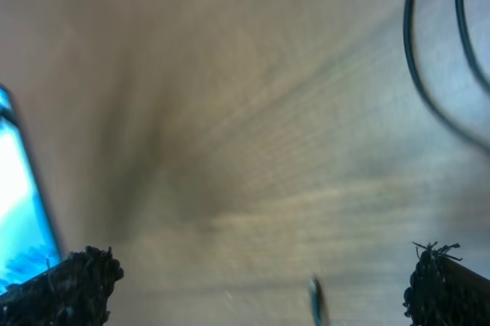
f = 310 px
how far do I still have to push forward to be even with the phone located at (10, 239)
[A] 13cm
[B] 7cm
[B]
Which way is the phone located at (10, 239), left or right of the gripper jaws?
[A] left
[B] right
[A]
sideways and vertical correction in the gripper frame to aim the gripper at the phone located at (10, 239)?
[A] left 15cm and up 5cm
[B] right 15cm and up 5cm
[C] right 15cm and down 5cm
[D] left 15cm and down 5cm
[D]
